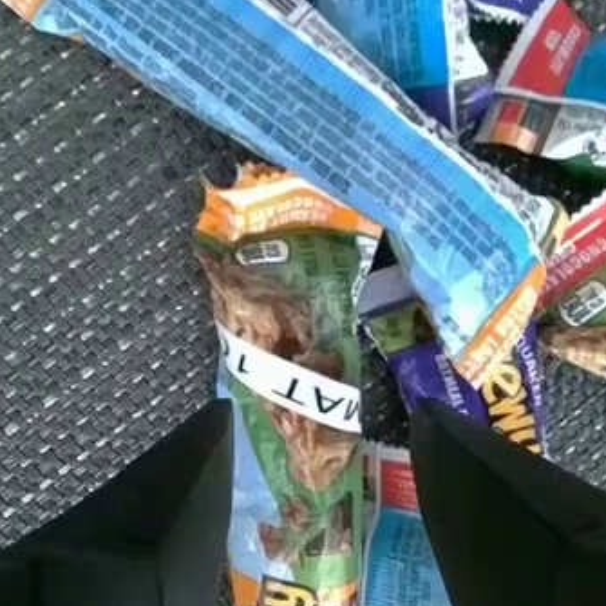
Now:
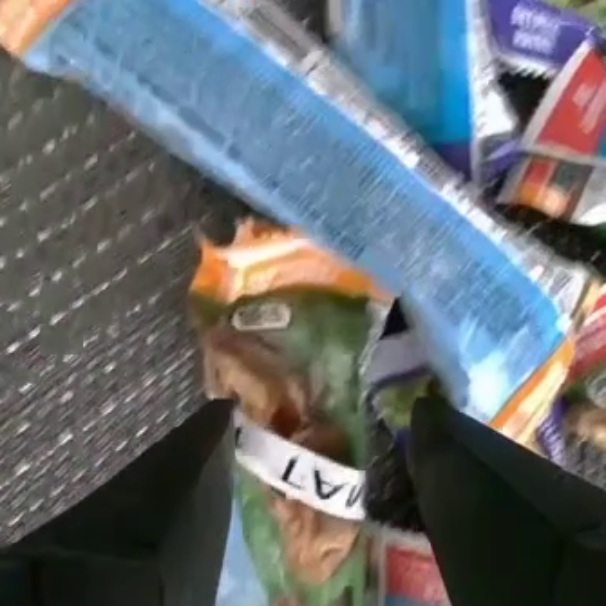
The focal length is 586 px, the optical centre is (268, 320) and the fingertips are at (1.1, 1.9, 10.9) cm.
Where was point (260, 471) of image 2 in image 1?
[266, 392]
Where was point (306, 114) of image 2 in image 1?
[295, 63]
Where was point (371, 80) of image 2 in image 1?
[355, 29]
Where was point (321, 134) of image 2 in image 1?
[309, 81]
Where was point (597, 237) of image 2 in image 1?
[567, 171]
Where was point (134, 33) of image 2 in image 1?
out of view
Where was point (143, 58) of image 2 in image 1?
[144, 15]
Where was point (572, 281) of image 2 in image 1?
[541, 207]
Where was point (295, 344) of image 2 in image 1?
[294, 277]
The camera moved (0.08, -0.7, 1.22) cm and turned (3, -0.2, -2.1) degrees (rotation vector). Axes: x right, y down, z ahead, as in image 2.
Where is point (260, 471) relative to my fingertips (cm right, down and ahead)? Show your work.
Match in image 1: (266, 392)
Lens distortion: small
Corrected for the turn = (266, 392) rotated by (-3, 0.2, 2.1) degrees = (265, 423)
Disparity in y = 423 - 471 = -48 px
Pixels from centre = 423 - 320 = 103 px
Depth = (focal length * move down - pixels from centre * move ahead) / disparity = (586 * (-0.7) - 103 * 1.22) / (-48) = (-410.2 - 125.66) / (-48) = -535.86 / (-48) = 11.2 cm
Right of the camera = (x - centre x) * depth / focal length = (260 - 268) * 11.2 / 586 = -0.2 cm
Down from the camera = (y - centre y) * depth / focal length = (471 - 320) * 11.2 / 586 = 2.9 cm
Offset = (right, down, depth) - fingertips = (-0.2, 2.9, 11.2) - (1.1, 1.9, 10.9) = (-1.3, 1.0, 0.3) cm
Between the fingers? maybe
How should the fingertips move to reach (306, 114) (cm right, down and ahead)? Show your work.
Match in image 1: (295, 63)
Lens distortion: small
Corrected for the turn = (295, 63) rotated by (-3, 0.2, 2.1) degrees = (305, 100)
Disparity in y = 100 - 114 = -14 px
Pixels from centre = 100 - 320 = -220 px
Depth = (focal length * move down - pixels from centre * move ahead) / disparity = (586 * (-0.7) - (-220) * 1.22) / (-14) = (-410.2 - (-268.4)) / (-14) = -141.8 / (-14) = 10.1 cm
Right of the camera = (x - centre x) * depth / focal length = (306 - 268) * 10.1 / 586 = 0.7 cm
Down from the camera = (y - centre y) * depth / focal length = (114 - 320) * 10.1 / 586 = -3.6 cm
Offset = (right, down, depth) - fingertips = (0.7, -3.6, 10.1) - (1.1, 1.9, 10.9) = (-0.4, -5.5, -0.8) cm
Between the fingers? no
